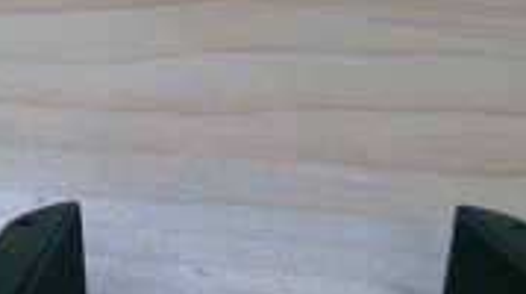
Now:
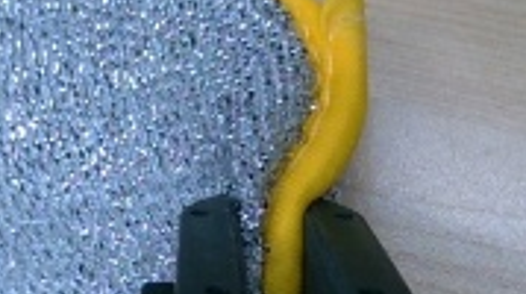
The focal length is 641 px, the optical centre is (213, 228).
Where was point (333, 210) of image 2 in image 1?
on the gripper
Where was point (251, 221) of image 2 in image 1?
out of view
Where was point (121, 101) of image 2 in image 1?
out of view
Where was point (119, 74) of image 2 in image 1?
out of view
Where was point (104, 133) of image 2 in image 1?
out of view
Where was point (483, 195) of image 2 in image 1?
out of view
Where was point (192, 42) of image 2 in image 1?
out of view
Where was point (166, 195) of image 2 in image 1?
out of view
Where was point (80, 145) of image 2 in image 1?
out of view
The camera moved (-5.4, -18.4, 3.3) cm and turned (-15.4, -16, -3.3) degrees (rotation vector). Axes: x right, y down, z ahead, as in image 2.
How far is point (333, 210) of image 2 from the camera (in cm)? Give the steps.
Match in image 1: it moves with the camera, so can't triangulate
Depth ≈ 9.6 cm
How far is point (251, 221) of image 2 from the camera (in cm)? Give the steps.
Match in image 1: out of view, so can't triangulate
Depth ≈ 9.6 cm
